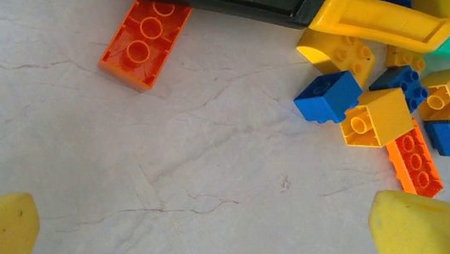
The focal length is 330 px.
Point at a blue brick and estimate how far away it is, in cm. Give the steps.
Location: (332, 94)
Endpoints: (308, 120), (352, 75)
Size in the image = √((352 − 308)² + (120 − 75)²) = 63 px
Real size ≈ 4.3 cm
Depth = focal length × real size / size in the image = 330 × 4.3 / 63 = 22.5 cm
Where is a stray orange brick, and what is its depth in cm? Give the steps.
Location: (136, 54)
Endpoints: (122, 79), (164, 3)
Size in the image = √((164 − 122)² + (79 − 3)²) = 87 px
Real size ≈ 5.1 cm
Depth = focal length × real size / size in the image = 330 × 5.1 / 87 = 19.3 cm
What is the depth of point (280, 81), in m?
0.242
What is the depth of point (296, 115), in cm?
24.3
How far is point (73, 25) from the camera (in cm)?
19.4
